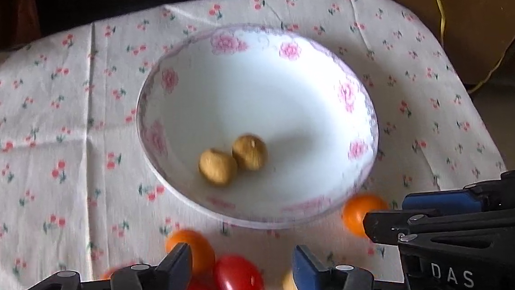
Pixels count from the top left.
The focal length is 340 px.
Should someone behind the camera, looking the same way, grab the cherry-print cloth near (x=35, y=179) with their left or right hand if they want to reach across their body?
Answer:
Right
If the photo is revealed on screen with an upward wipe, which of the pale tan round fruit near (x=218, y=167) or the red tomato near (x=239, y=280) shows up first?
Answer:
The red tomato
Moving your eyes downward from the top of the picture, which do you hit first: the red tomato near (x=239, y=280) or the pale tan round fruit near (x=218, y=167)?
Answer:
The pale tan round fruit
